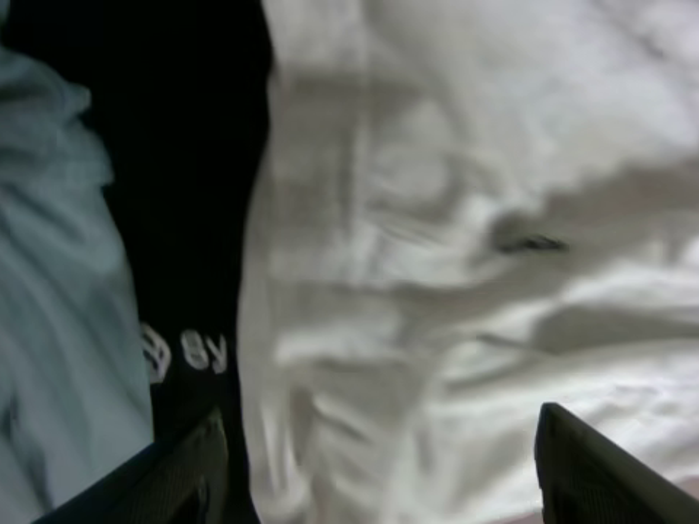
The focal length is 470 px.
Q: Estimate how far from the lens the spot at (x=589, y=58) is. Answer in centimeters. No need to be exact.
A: Approximately 16 centimeters.
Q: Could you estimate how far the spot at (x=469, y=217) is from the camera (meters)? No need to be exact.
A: Approximately 0.17 meters.
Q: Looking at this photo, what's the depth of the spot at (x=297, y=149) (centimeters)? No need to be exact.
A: Approximately 15 centimeters.
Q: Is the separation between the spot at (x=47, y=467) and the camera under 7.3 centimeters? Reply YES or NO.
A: NO.
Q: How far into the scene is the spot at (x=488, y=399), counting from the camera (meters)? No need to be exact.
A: Approximately 0.19 meters.
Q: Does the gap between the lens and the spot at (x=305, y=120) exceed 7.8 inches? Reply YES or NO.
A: NO.
